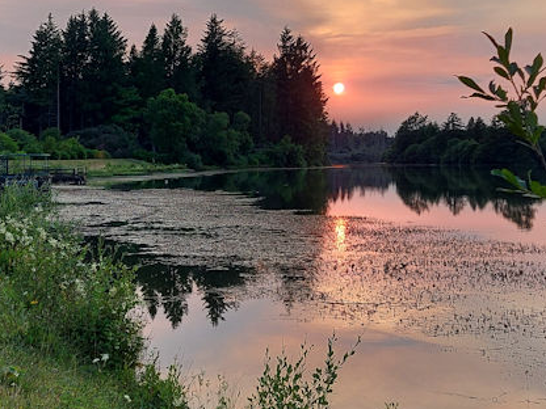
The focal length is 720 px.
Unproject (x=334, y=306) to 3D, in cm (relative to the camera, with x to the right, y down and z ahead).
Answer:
(129, 216, 1624)

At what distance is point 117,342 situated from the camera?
33.1 ft

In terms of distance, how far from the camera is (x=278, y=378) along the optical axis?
8494mm

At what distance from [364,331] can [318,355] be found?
6.72ft

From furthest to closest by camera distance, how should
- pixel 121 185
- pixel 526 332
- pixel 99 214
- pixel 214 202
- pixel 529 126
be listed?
pixel 121 185 > pixel 214 202 > pixel 99 214 > pixel 526 332 > pixel 529 126

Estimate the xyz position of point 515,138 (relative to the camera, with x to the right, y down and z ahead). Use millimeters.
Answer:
(765, -217, 2339)

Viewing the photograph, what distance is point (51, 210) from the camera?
18.8m

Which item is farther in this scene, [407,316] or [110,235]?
[110,235]

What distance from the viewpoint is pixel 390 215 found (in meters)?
38.0

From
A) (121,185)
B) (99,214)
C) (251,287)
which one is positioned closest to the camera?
(251,287)

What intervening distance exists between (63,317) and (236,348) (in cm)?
359

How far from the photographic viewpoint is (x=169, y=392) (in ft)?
30.0

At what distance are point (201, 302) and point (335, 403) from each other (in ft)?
20.8

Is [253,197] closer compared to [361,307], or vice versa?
[361,307]

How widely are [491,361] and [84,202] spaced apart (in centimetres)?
2880

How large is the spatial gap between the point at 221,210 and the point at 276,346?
23770mm

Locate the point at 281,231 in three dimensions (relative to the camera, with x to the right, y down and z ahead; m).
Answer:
(0.29, 1.00, 29.10)

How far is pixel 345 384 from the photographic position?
1125 cm

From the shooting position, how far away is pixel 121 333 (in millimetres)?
10290

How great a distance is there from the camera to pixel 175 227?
1132 inches

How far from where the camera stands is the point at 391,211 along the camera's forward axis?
40.4 meters

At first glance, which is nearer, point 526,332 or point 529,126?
point 529,126

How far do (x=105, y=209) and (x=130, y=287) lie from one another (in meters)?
25.1
